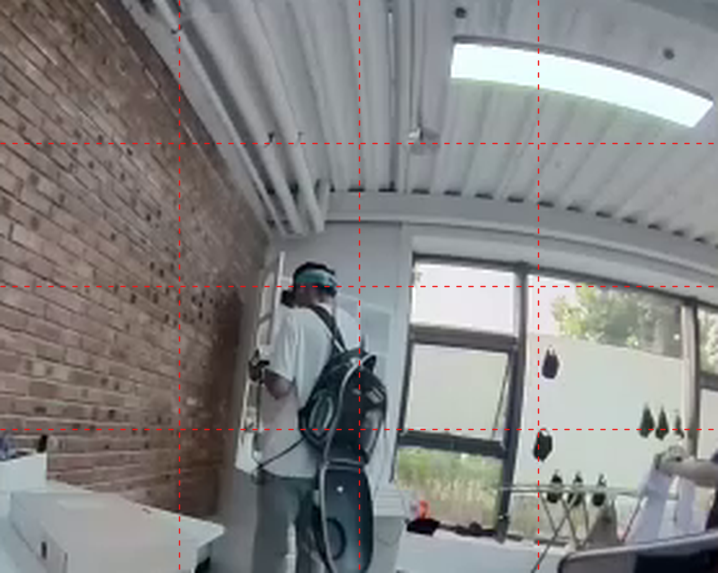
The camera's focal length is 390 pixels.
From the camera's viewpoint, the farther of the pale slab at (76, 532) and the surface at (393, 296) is the surface at (393, 296).
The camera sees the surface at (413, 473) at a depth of 3.0 m.
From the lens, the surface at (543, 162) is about 2.9 m away.
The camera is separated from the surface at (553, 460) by 3.1 m.
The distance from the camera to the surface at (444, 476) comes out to 3.0 m.
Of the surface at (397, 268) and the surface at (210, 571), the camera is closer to the surface at (210, 571).
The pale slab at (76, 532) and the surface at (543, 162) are 3.3 m apart.
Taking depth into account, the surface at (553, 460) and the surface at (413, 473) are 1.2 m apart.
